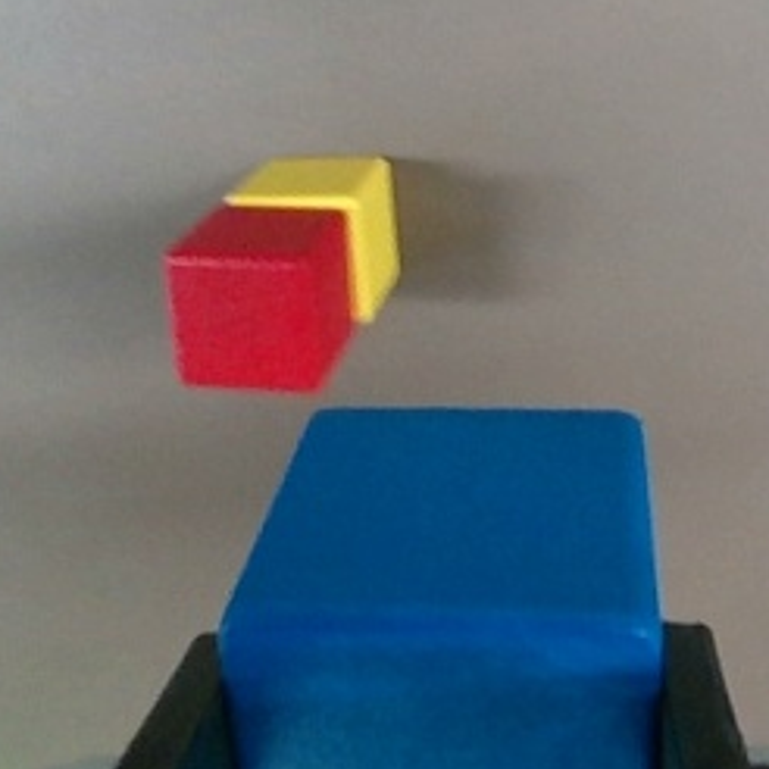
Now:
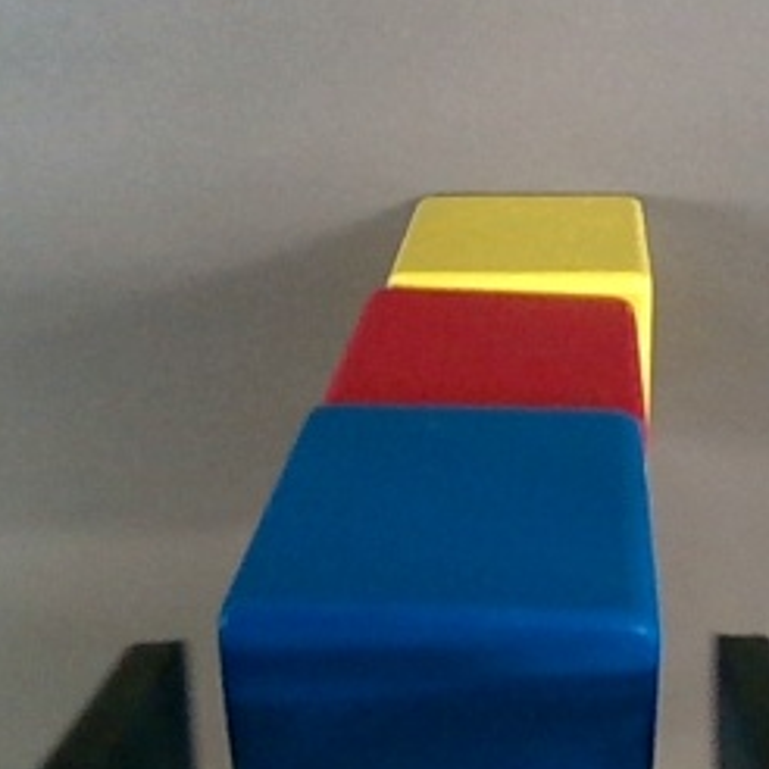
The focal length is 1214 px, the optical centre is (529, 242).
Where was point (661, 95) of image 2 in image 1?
[392, 100]
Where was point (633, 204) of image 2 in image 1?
[381, 163]
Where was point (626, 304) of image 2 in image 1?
[345, 215]
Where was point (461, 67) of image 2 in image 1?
[283, 86]
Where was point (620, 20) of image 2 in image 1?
[365, 59]
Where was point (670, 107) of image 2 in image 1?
[398, 107]
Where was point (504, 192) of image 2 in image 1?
[313, 155]
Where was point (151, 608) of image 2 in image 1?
[138, 403]
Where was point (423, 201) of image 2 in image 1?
[269, 161]
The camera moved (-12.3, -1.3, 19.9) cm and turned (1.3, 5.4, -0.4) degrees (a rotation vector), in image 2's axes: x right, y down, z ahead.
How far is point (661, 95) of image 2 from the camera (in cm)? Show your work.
Match in image 1: (392, 100)
Lens distortion: small
Corrected for the turn = (392, 100) rotated by (-1.3, -5.4, 0.4) degrees = (276, 125)
Disparity in x = 276 − 661 = -385 px
Pixels from centre = 276 − 529 = -253 px
Depth = (focal length × move right − pixels from centre × move ahead) / disparity = (1214 × (-12.3) − (-253) × 19.9) / (-385) = (-14932.2 − (-5034.7)) / (-385) = -9897.5 / (-385) = 25.7 cm
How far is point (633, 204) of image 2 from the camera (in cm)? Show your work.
Match in image 1: (381, 163)
Lens distortion: small
Corrected for the turn = (381, 163) rotated by (-1.3, -5.4, 0.4) degrees = (264, 188)
Disparity in x = 264 − 633 = -369 px
Pixels from centre = 264 − 529 = -265 px
Depth = (focal length × move right − pixels from centre × move ahead) / disparity = (1214 × (-12.3) − (-265) × 19.9) / (-369) = (-14932.2 − (-5273.5)) / (-369) = -9658.7 / (-369) = 26.2 cm
